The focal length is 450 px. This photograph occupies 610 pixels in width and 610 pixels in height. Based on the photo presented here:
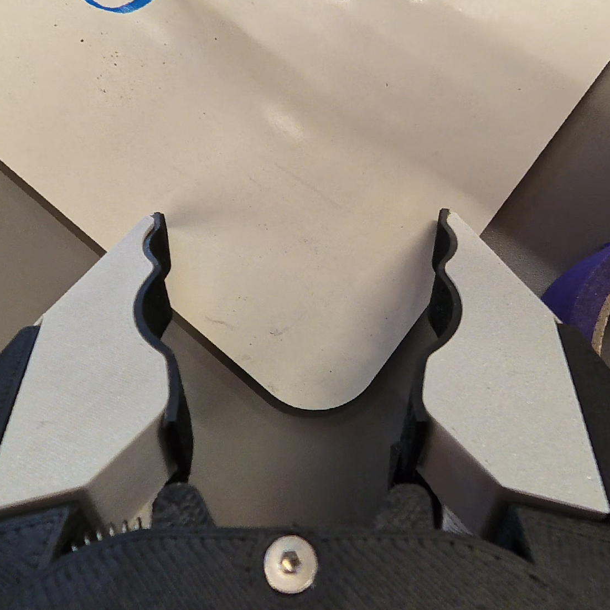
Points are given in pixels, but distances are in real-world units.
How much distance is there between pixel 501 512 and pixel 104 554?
51 mm

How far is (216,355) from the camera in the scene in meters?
0.147

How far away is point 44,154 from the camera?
15.6cm

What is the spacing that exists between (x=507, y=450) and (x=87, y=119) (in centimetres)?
16.8

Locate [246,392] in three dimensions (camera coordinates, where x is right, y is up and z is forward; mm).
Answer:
(-18, -26, 144)

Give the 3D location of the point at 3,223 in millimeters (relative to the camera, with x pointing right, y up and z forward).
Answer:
(-106, 29, 154)

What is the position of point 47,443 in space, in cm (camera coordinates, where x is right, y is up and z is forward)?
(-3.9, -2.0, 7.0)

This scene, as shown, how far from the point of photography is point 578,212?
6.00 inches

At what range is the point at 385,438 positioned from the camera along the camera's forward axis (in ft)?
0.463

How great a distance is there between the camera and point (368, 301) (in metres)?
0.147

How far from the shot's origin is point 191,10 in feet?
0.545

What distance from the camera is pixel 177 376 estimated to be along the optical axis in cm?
8.1

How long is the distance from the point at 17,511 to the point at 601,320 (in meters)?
0.134

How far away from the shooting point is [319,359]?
143mm

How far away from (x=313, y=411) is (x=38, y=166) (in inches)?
5.06

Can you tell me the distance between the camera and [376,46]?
0.163 m
